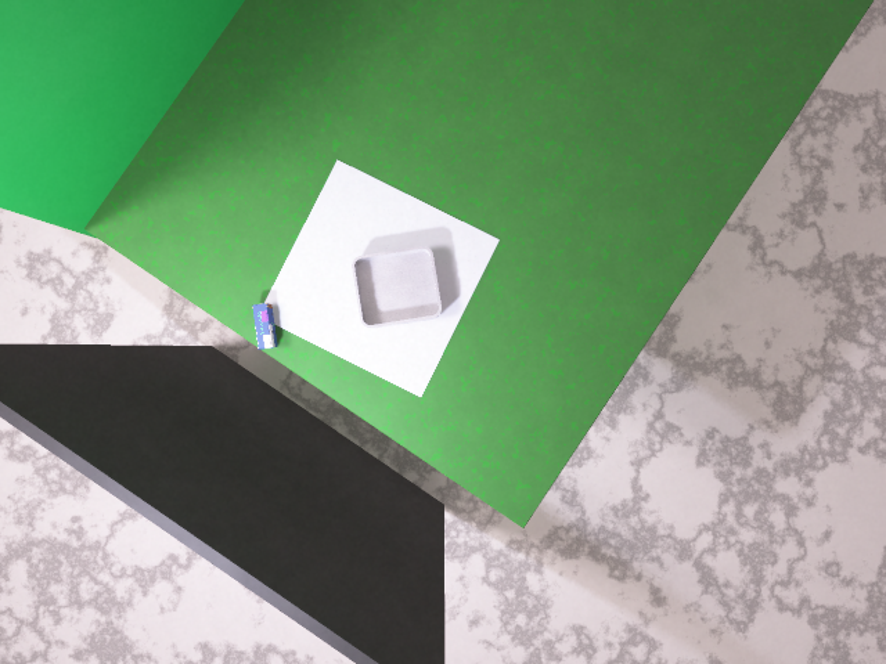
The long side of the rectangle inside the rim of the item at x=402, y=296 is 13.8 cm.
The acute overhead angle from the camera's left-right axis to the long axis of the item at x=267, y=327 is 82°.
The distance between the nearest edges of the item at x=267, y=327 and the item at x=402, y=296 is 16.3 cm.
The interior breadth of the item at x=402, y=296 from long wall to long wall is 12.2 cm.
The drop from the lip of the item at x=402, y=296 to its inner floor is 3.1 cm.
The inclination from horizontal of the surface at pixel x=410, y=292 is 0°.
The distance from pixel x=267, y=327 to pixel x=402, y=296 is 24.8 cm.
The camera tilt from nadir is 2°.
